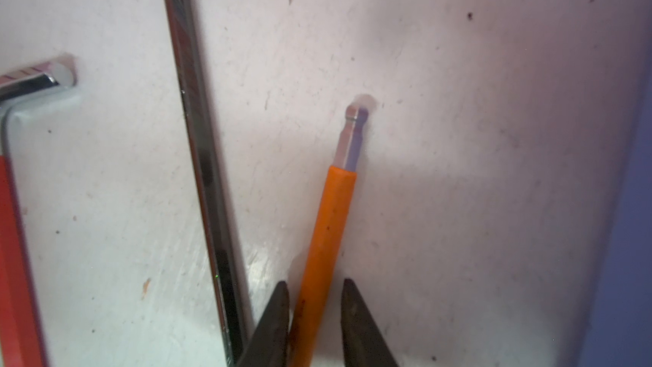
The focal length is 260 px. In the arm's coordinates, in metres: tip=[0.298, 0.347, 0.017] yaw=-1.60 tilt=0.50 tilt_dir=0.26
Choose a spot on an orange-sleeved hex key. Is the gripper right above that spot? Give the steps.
Orange-sleeved hex key: at (341, 172)
Where the gripper would land: (308, 294)
Error right in the picture ≈ 0.013 m
Error up in the picture ≈ 0.042 m
Picture right, in the arm's axes = (cos(yaw), sin(yaw)) = (cos(-1.60), sin(-1.60)) = (-0.029, -1.000)
Picture up, in the arm's axes = (-sin(yaw), cos(yaw)) = (1.000, -0.029)
Move = error right * picture right + error up * picture up = 0.013 * (-0.029, -1.000) + 0.042 * (1.000, -0.029) = (0.042, -0.014) m
Target = tip + move = (0.298, 0.347) + (0.042, -0.014) = (0.340, 0.333) m
Length of the move = sqrt(0.042^2 + (-0.014)^2) = 0.044 m
Lined up (within 0.02 m)? 0.044 >= 0.02, so no
